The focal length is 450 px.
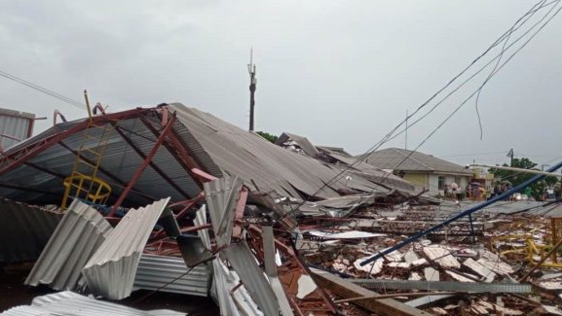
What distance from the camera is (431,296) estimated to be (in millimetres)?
4673

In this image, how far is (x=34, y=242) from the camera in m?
5.80

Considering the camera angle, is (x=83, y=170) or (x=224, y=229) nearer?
(x=224, y=229)

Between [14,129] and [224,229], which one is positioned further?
[14,129]

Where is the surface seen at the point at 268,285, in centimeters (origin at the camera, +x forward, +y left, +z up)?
(349, 10, -100)

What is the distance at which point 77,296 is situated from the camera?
4568 mm

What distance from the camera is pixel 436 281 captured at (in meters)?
5.14

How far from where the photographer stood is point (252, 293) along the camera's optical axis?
3544 millimetres

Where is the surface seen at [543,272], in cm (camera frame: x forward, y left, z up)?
(594, -349, -153)

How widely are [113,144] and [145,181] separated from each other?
1.30m

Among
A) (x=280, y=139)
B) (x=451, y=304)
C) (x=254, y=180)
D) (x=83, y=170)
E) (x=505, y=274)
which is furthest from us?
(x=280, y=139)

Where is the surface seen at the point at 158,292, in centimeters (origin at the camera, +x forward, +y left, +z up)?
(509, 141, -154)

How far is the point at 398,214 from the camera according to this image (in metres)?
14.1

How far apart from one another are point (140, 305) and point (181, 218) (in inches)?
115

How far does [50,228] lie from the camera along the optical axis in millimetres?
5668

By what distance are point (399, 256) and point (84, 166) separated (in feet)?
17.8

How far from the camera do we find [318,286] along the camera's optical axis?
4.04 metres

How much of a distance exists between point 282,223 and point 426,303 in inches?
130

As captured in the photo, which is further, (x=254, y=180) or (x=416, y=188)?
(x=416, y=188)

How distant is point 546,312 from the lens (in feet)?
13.2

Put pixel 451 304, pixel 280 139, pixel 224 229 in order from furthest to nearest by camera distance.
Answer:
pixel 280 139 > pixel 451 304 > pixel 224 229

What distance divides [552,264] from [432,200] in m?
15.3

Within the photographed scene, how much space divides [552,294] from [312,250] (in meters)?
3.64
